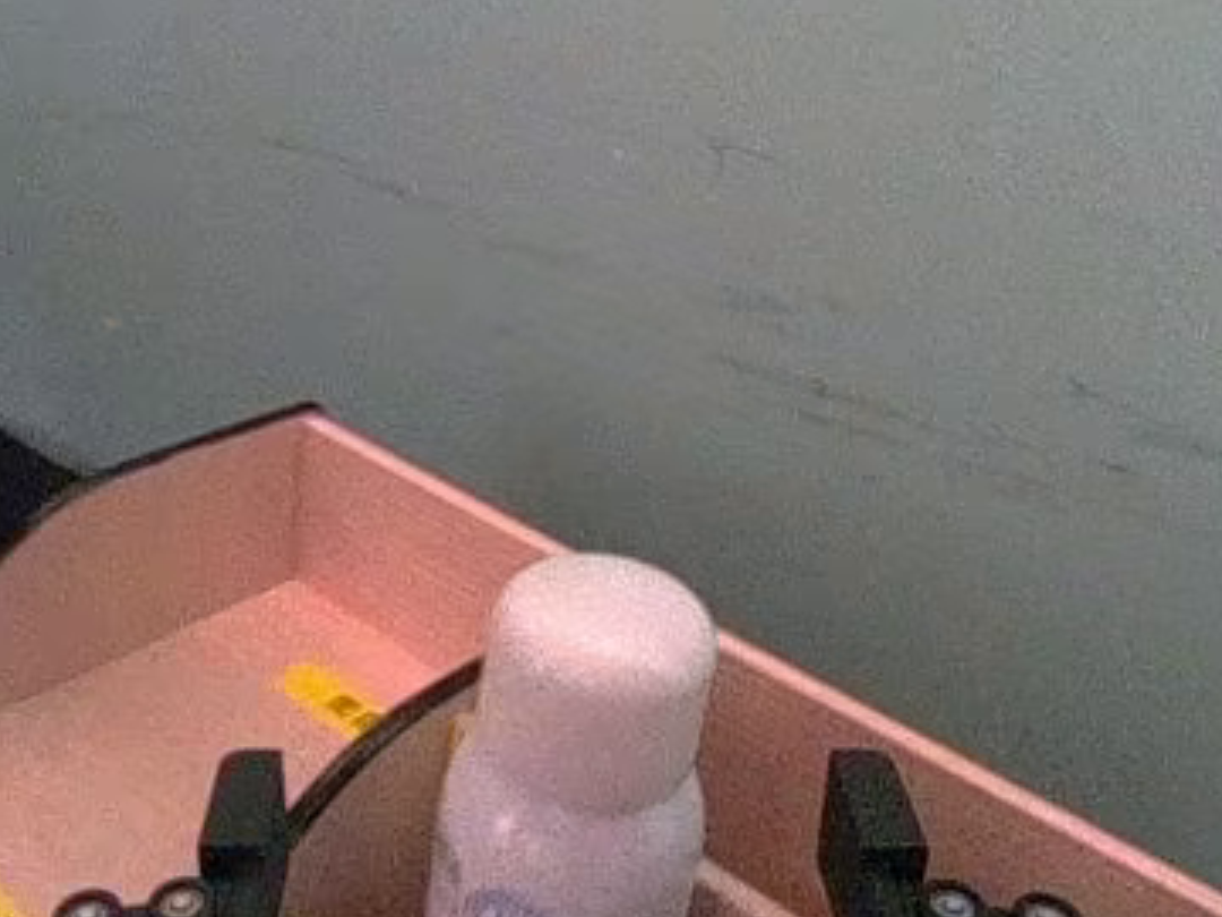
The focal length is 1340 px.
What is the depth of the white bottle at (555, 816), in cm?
21.7
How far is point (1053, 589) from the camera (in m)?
0.34
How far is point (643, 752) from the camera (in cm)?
19.7
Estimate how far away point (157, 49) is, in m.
0.50
